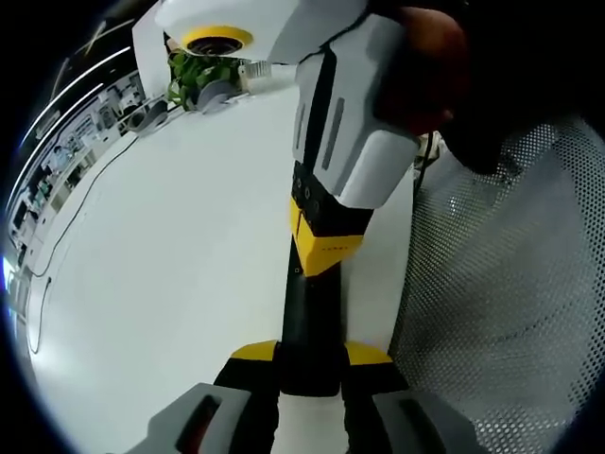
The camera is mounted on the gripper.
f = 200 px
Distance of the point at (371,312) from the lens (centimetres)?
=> approximately 13.4 cm
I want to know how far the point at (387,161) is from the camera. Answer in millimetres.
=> approximately 52 mm
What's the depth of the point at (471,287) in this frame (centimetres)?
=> approximately 10.0 cm
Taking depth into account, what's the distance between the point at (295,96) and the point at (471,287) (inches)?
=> approximately 20.3 in
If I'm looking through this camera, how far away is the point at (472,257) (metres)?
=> approximately 0.109 m
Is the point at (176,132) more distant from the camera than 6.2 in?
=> yes
